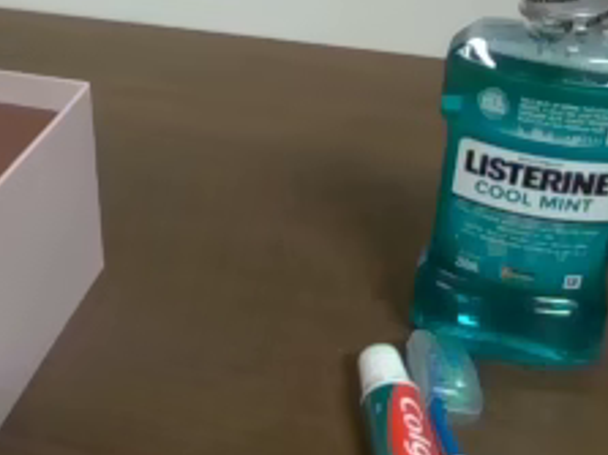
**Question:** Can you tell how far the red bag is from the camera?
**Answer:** not in frame

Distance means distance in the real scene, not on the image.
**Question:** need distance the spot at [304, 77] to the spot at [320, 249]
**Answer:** 19.0 centimeters

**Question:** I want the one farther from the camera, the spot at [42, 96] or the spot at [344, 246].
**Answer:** the spot at [344, 246]

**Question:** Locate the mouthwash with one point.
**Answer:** [535, 194]

